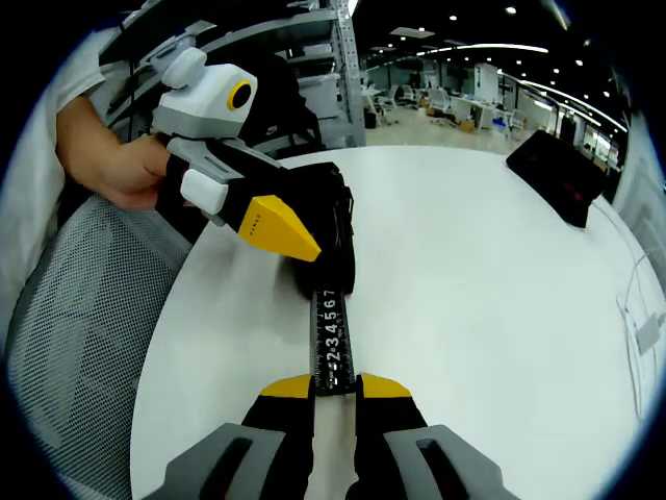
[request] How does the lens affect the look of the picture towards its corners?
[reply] The wide-angle lens bends the scene, and the corners fade into darkness.
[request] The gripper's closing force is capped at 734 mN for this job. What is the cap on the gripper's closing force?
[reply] 734 mN
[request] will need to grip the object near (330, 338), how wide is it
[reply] around 2.3 cm
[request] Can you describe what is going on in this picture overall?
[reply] A gripper with yellow-tipped fingers holds one end of a dark ruler-like strip over a white table, while a person's hand holds another yellow-tipped gripping device near the other end. Shelving stands behind the table, and an open office with desks and chairs stretches into the background.
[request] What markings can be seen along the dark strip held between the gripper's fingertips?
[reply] It has pale numerals and ruler-like graduation lines printed along it.
